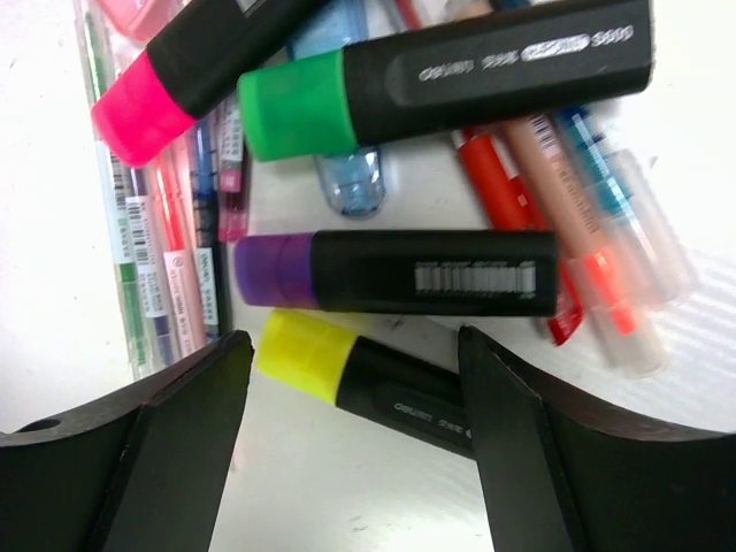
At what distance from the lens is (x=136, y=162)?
0.156m

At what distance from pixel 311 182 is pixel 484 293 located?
0.071 metres

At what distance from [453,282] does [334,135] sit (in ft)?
0.170

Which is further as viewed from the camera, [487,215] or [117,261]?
[117,261]

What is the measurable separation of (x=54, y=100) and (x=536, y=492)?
22.2cm

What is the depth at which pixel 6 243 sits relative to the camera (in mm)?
215

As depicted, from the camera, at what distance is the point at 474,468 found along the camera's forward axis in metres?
0.160

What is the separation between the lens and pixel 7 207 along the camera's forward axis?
0.209m

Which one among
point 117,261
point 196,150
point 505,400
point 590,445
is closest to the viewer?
point 590,445

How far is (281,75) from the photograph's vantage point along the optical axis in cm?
12.4

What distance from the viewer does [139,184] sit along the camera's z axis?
17.3 centimetres

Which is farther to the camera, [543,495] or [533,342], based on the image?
[533,342]

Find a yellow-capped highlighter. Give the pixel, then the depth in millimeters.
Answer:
[305,360], 155 millimeters

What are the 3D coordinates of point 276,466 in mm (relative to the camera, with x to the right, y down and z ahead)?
(-39, 78, 189)

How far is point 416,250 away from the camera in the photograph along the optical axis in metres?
0.126

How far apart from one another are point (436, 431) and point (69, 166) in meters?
0.184

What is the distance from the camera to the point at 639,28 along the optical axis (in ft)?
0.324

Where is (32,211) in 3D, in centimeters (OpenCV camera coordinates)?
(-15.3, -3.1, 20.4)
